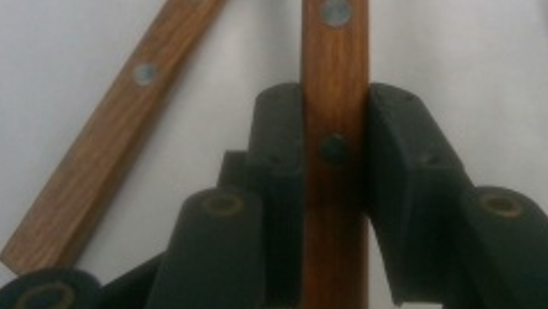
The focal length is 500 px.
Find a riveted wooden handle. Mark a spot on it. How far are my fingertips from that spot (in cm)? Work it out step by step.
Where the fingertips would meet: pixel (328, 119), depth ≈ 11.2 cm
Riveted wooden handle: pixel (54, 231), depth ≈ 12.8 cm
Forward = object depth − fingertip depth = 12.8 − 11.2 = 1.6 cm
Right of the fingertips ≈ -6.9 cm
Down from the fingertips ≈ 3.0 cm
Straight-line distance = √(forward² + right² + down²) = √(1.6² + (-6.9)² + 3.0²) = 7.7 cm
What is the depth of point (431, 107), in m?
0.14
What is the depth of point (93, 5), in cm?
14.6
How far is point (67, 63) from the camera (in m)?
0.14
